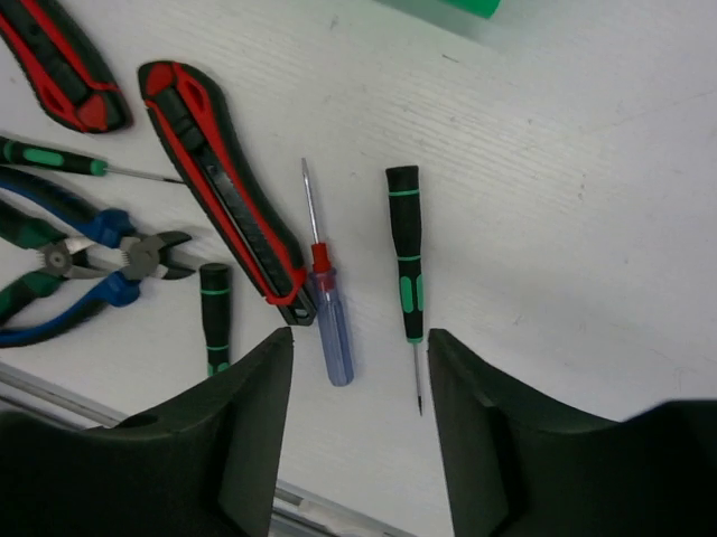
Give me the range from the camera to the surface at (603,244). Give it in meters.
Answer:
Approximately 0.235 m.
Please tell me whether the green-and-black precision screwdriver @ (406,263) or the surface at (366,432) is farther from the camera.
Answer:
The surface at (366,432).
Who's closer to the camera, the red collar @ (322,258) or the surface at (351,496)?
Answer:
The red collar @ (322,258).
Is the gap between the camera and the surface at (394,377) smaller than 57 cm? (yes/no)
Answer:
Yes.
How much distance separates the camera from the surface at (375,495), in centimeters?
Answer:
Approximately 28.0 cm.
